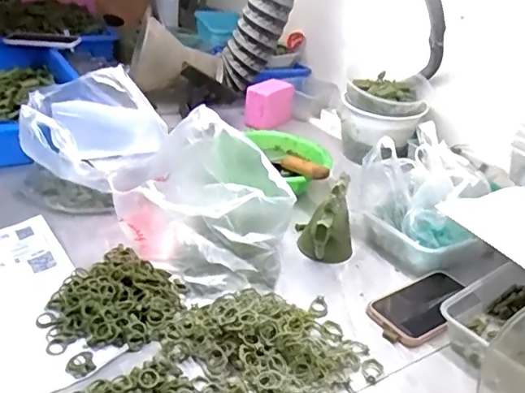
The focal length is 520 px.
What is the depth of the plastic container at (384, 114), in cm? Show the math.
Endpoints: (336, 111), (428, 110)
Real size ~ 17.8 cm
Size in the image = sqrt((428 - 336)**2 + (111 - 110)**2) = 92 px
Distance from the camera = focal length * real size / size in the image = 520 * 17.8 / 92 = 100.6 cm
